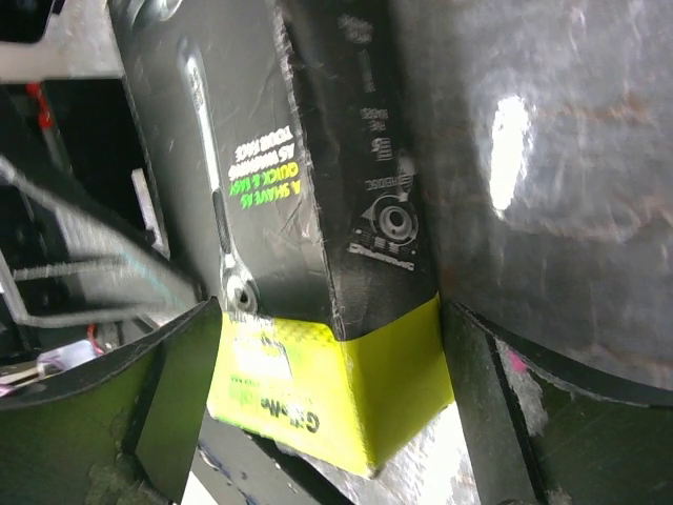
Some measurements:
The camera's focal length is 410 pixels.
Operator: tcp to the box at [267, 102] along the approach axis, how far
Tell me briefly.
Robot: Around 2.7 cm forward.
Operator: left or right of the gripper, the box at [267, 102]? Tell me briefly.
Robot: Left.
